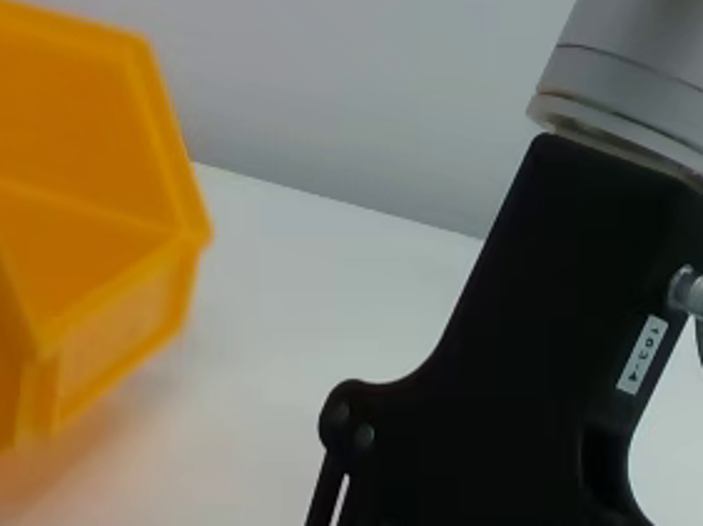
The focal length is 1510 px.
Q1. Between point <287, 357> and point <529, 499>, which is at greater depth?
A1. point <287, 357>

Q2. When you look at this photo, can you tell me which of the two, point <158, 484> or point <265, 365>, is positioned farther away from the camera that took it?
A2. point <265, 365>

Q3. what is distance of point <559, 402> to the camera
In metres, please.
A3. 0.306

Q4. depth from camera for point <330, 345>
In metres, please.
A4. 0.631

Q5. Between point <158, 484> and point <287, 357>, how far is it, in metres?
A5. 0.135

Q6. Tell me if point <272, 297> is nearer to the camera than 0.3 meters.
A6. no

Q7. Distance of point <265, 365> relative to point <272, 297>, in metres?
A7. 0.079

